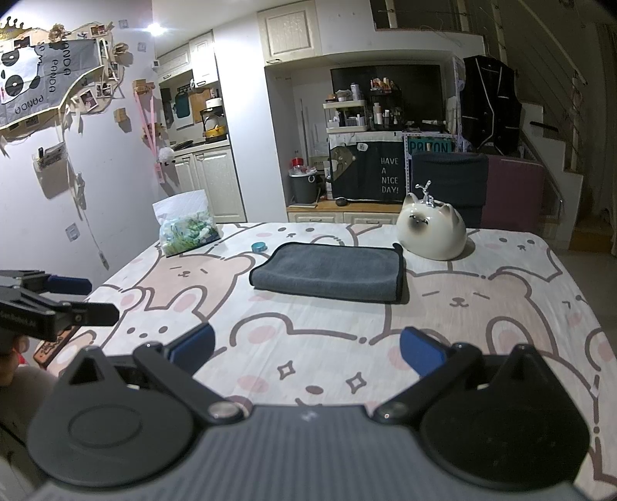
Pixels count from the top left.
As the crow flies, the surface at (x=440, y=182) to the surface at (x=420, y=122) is 1285 mm.
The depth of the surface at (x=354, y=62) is 1944 mm.
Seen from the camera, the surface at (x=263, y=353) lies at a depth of 428 mm.
